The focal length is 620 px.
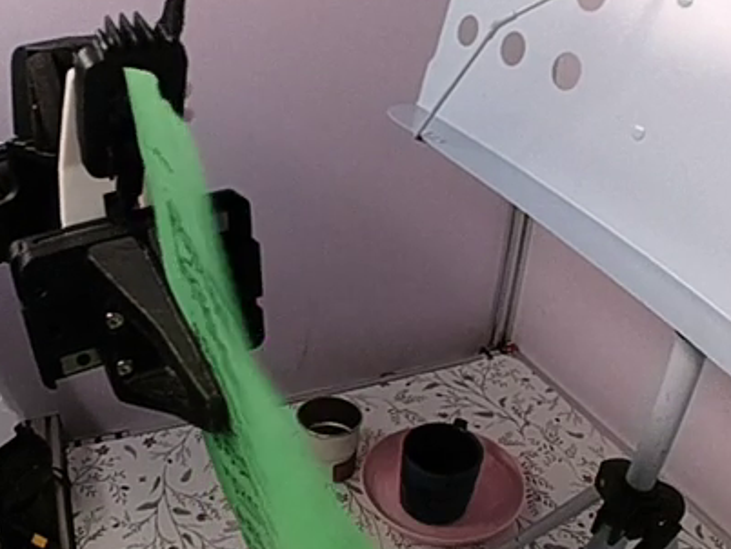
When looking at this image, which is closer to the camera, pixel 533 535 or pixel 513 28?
pixel 513 28

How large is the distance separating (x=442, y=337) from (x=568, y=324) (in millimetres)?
216

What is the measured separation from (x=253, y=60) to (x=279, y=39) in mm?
41

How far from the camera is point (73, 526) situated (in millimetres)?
612

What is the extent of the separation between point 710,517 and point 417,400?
44.5 centimetres

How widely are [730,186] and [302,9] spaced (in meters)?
0.606

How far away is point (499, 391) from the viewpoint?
907 mm

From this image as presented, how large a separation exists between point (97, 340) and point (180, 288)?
5.6 centimetres

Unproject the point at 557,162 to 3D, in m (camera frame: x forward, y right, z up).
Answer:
(0.297, 0.095, 0.057)

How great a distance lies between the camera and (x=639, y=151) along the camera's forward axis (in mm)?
254

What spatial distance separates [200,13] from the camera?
656 mm

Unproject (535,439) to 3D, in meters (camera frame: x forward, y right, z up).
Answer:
(0.810, 0.234, -0.224)

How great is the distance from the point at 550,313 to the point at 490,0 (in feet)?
2.308

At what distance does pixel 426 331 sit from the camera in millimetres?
1009

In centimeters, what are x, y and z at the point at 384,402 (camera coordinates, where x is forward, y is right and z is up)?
(86.8, 2.7, -18.2)

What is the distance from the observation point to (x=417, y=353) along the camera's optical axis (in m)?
1.022

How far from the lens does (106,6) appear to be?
604mm

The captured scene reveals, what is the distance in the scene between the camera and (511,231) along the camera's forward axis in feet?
3.248

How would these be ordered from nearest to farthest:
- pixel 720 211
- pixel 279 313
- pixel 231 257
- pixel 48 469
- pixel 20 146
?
pixel 720 211 < pixel 231 257 < pixel 20 146 < pixel 48 469 < pixel 279 313

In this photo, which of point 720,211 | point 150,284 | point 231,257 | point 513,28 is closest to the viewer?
point 150,284

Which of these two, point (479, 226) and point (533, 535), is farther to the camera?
point (479, 226)

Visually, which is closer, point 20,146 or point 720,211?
point 720,211

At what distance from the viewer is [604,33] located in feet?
0.869
